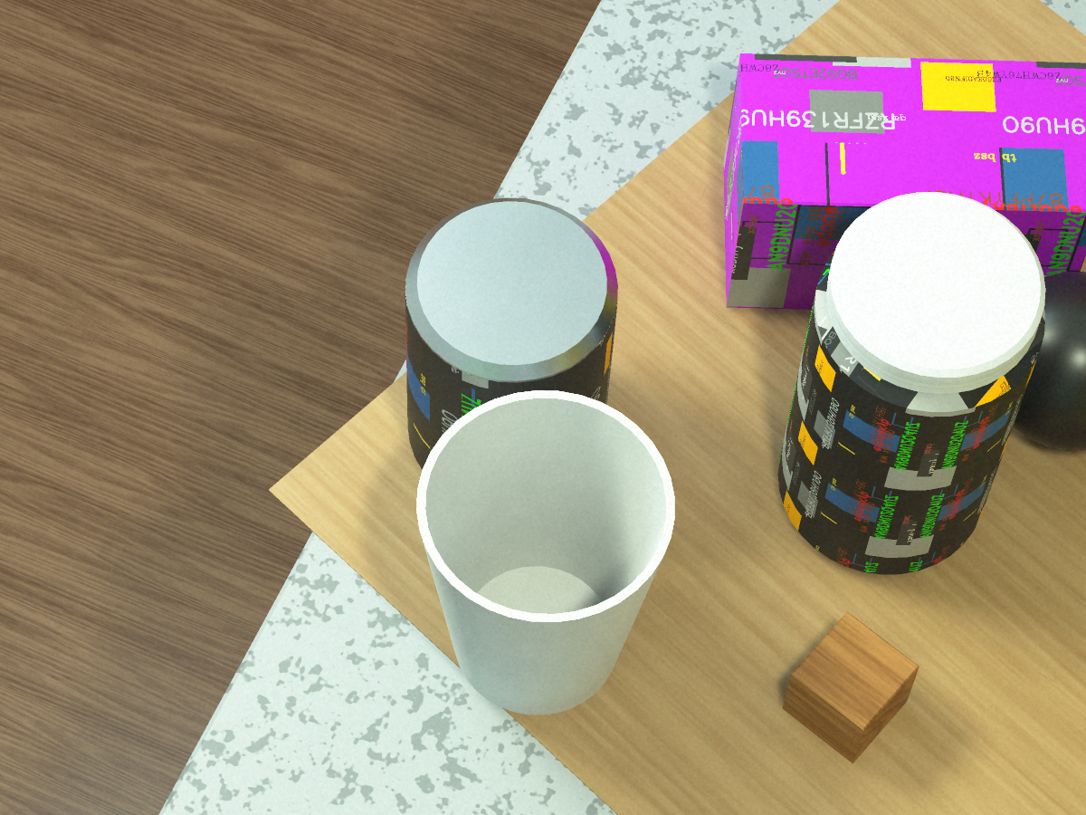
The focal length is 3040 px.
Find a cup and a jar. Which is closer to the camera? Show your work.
Cup: at (543, 542), depth ≈ 110.7 cm
Jar: at (910, 381), depth ≈ 100.0 cm
Compare the depths: 100.0 < 110.7
Closer: jar
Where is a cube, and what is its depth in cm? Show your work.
Location: (850, 686)
Edges: (814, 732), (885, 641)
Size in pixels = √((885 - 814)² + (732 - 641)²) = 115 px
Real size ≈ 4.3 cm
Distance = focal length × real size / size in pixels = 3040 × 4.3 / 115 = 113.7 cm
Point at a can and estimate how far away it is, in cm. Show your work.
Location: (504, 312)
Edges: (406, 334), (614, 330)
Size in pixels = √((614 - 406)² + (334 - 330)²) = 208 px
Real size ≈ 7.2 cm
Distance = focal length × real size / size in pixels = 3040 × 7.2 / 208 = 105.2 cm
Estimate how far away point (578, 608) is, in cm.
111.2
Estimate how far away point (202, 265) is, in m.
1.926
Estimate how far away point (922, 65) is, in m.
1.142
